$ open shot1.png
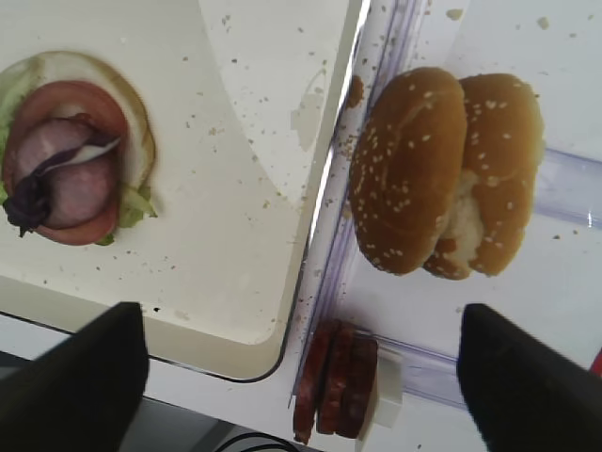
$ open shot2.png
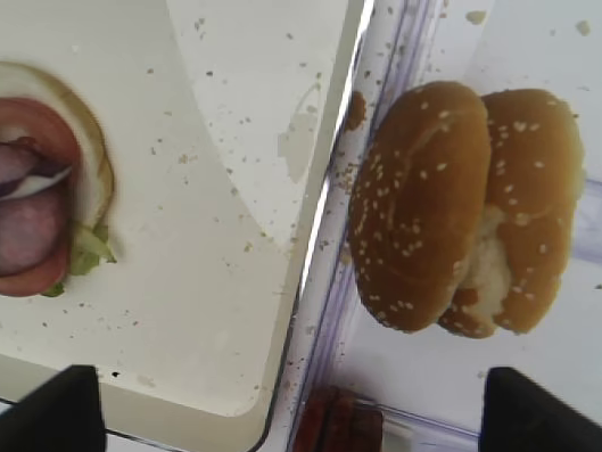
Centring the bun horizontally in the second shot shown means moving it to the left.
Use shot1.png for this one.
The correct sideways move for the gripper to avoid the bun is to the left.
